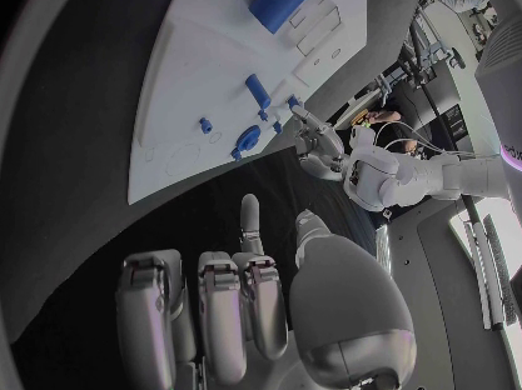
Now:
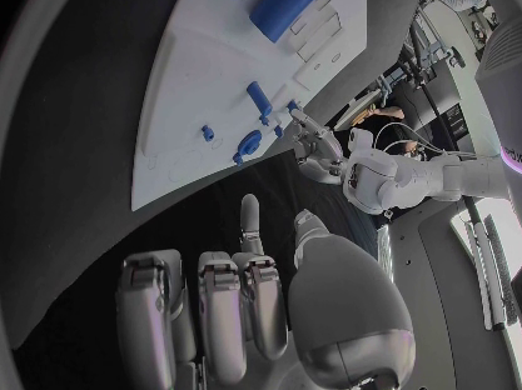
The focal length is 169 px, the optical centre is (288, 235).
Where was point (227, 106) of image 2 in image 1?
[225, 99]
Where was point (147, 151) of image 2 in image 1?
[143, 142]
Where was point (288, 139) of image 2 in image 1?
[288, 135]
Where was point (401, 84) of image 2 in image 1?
[401, 84]
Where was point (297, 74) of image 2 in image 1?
[296, 69]
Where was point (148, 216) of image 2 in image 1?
[145, 211]
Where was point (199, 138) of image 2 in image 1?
[197, 130]
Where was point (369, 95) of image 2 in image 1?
[369, 95]
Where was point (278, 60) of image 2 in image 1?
[277, 54]
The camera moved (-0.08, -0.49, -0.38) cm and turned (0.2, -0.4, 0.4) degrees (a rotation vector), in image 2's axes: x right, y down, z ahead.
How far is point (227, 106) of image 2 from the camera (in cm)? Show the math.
Match in image 1: (225, 99)
Lens distortion: too large to triangulate
Depth by eye ≈ 18.0 cm
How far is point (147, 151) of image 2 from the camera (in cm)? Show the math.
Match in image 1: (143, 142)
Lens distortion: too large to triangulate
Depth by eye ≈ 12.8 cm
